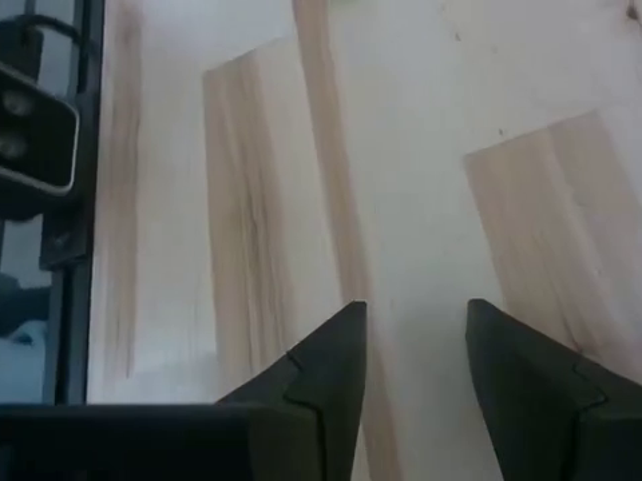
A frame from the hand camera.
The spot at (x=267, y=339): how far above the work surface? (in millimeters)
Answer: about 0mm
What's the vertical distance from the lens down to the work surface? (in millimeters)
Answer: about 109mm
